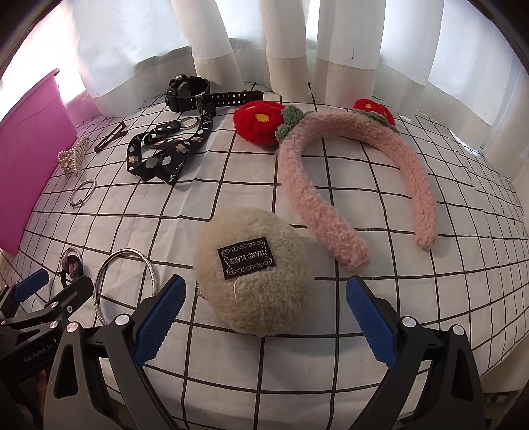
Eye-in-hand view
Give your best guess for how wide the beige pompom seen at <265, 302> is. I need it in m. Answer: 0.059
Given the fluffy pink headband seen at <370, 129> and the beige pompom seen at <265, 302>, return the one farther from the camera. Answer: fluffy pink headband
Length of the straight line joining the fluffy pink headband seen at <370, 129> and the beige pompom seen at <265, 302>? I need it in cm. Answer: 19.4
